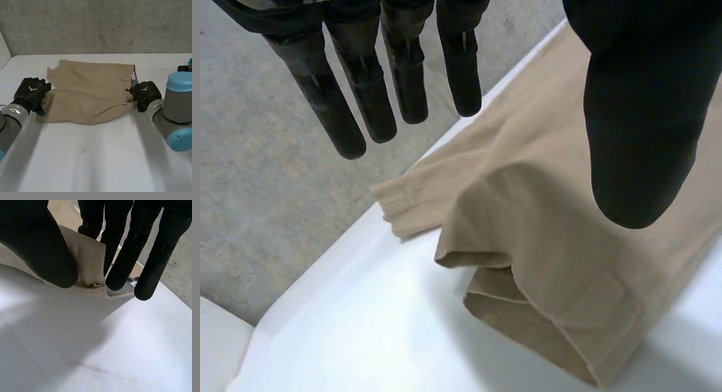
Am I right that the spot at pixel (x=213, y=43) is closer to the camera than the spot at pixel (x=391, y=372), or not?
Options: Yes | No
No
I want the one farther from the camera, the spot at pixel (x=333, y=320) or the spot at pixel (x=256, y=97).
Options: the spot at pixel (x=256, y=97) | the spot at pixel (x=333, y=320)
the spot at pixel (x=256, y=97)
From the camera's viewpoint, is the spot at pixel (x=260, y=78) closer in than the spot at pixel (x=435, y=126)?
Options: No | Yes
Yes
